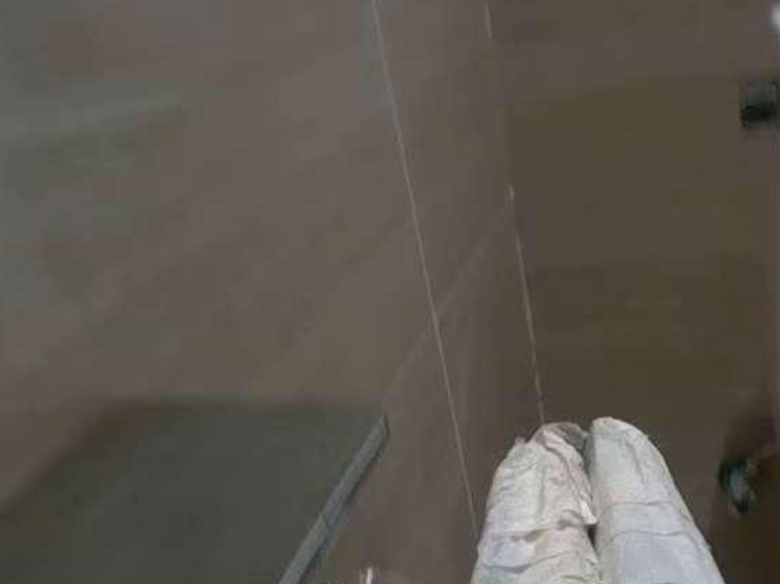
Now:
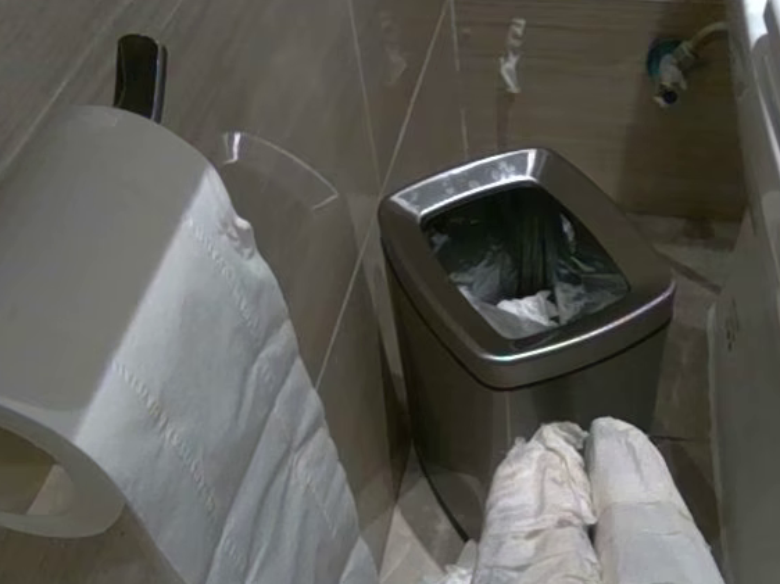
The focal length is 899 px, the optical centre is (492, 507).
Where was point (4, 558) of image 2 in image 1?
out of view
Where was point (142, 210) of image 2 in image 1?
out of view
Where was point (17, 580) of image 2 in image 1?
out of view
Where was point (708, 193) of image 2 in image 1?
out of view
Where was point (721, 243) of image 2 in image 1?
out of view
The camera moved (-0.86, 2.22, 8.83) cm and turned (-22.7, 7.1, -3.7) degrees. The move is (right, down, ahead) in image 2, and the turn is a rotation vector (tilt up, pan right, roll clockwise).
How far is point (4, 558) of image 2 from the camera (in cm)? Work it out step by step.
In image 1: out of view, so can't triangulate
Depth by eye ≈ 32.6 cm
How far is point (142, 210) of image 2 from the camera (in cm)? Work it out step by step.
In image 1: out of view, so can't triangulate
Depth by eye ≈ 23.9 cm
